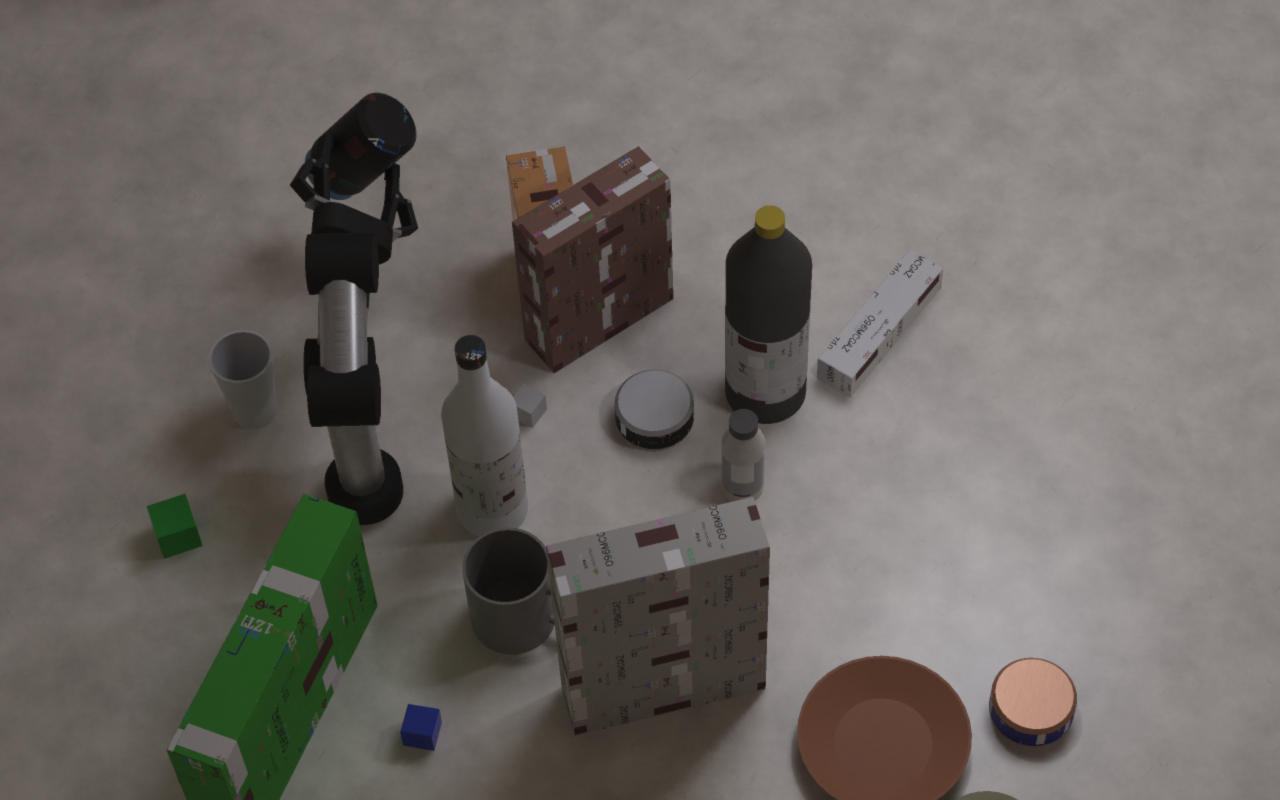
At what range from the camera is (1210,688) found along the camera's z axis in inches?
105.30

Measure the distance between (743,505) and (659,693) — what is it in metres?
0.265

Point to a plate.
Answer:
(884, 731)

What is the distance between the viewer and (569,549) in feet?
8.032

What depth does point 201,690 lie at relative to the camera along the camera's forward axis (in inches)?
97.89

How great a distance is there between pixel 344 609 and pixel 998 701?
65.6 centimetres

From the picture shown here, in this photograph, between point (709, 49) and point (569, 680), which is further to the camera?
point (709, 49)

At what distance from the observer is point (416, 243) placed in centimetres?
300.3

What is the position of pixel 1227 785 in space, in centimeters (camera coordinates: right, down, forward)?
(57.8, 37.9, 261.7)

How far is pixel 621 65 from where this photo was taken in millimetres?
3137

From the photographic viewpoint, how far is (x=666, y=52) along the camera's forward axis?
3.146 metres

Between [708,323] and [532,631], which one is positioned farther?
[708,323]

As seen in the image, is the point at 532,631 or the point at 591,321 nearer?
the point at 532,631

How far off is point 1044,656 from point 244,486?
2.821 feet

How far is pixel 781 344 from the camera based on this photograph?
8.974ft

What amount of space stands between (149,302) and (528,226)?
1.621ft

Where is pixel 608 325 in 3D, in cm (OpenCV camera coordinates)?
(-3.4, -8.1, 290.2)

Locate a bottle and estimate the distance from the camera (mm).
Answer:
(767, 319), 2694 mm

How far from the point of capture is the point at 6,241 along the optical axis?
9.906 ft
